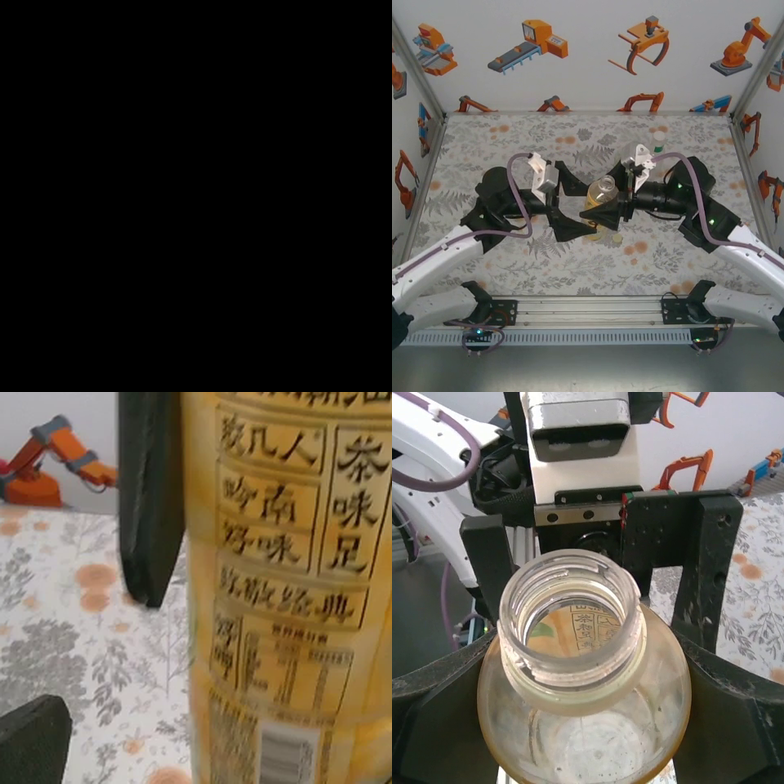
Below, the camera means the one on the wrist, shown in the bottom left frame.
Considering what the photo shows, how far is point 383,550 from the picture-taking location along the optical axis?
3.45 inches

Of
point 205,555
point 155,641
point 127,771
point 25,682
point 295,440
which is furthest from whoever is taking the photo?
point 155,641

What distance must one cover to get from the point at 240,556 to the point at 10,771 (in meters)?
0.06

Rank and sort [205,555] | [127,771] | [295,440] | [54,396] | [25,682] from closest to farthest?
[295,440] → [205,555] → [127,771] → [25,682] → [54,396]

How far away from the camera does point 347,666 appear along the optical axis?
0.10m

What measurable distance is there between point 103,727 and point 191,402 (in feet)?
1.45

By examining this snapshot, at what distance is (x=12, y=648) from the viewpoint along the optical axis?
0.57m

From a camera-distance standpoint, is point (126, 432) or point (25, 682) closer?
point (126, 432)

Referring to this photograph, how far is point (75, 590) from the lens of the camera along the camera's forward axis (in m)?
0.64

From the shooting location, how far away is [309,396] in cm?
7.9

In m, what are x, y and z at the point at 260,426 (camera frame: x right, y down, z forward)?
(0.010, -0.023, 0.085)

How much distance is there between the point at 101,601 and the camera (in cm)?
62.6

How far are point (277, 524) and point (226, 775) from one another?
6.4 centimetres

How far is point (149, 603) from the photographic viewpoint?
0.322ft

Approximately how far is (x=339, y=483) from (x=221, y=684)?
0.05 metres

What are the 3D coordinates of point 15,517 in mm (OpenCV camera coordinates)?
(-224, -87, 740)

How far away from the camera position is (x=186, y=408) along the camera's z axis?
96 millimetres

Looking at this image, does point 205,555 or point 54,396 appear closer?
point 205,555

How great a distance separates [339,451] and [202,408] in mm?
24

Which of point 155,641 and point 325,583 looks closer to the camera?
point 325,583

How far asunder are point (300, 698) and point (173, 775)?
1.277 ft

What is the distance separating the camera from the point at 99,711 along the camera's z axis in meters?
0.52

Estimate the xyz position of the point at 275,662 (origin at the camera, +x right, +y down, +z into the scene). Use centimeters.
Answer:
(1.5, 1.4, 10.4)
